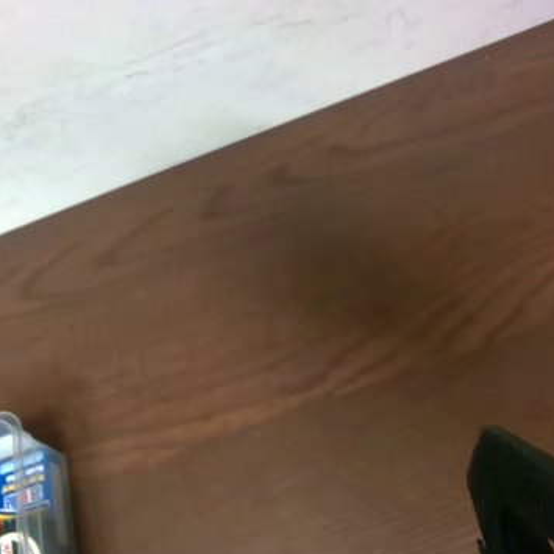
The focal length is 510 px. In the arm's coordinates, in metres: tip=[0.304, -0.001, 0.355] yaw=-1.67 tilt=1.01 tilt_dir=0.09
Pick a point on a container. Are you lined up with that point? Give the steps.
Container: at (13, 453)
Where the gripper would land if lowered straight down: below the picture
Error right in the picture ≈ -0.261 m
Error up in the picture ≈ 0.078 m
Picture right, in the arm's axes = (cos(yaw), sin(yaw)) = (cos(-1.67), sin(-1.67)) = (-0.099, -0.995)
Picture up, in the arm's axes = (-sin(yaw), cos(yaw)) = (0.995, -0.099)
Move = error right × picture right + error up × picture up = -0.261 × (-0.099, -0.995) + 0.078 × (0.995, -0.099) = (0.103, 0.252) m
Goal = tip + move = (0.304, -0.001) + (0.103, 0.252) = (0.407, 0.251) m
Distance to move = √(0.103² + 0.252²) = 0.272 m
Lined up (within 0.02 m)? 0.272 ≥ 0.02, so no
